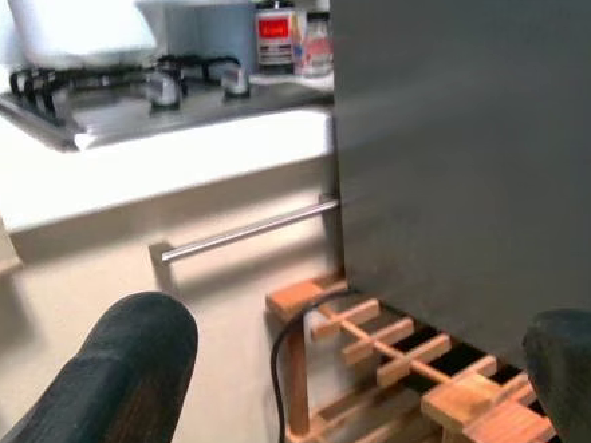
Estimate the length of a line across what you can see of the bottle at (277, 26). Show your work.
True size ≈ 6.1 cm
Edge pixels: (256, 26), (296, 26)
Apparent size = 296 - 256 = 40 px
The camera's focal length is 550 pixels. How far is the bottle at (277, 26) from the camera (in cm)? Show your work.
Depth = focal length × true size / apparent size = 550 × 6.1 / 40 = 83.9 cm
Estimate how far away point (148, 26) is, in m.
0.696
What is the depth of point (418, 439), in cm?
65.2
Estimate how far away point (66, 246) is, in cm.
41.8
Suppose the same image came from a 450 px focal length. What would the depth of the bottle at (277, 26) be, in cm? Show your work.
Depth = focal length × true size / apparent size = 450 × 6.1 / 40 = 68.6 cm
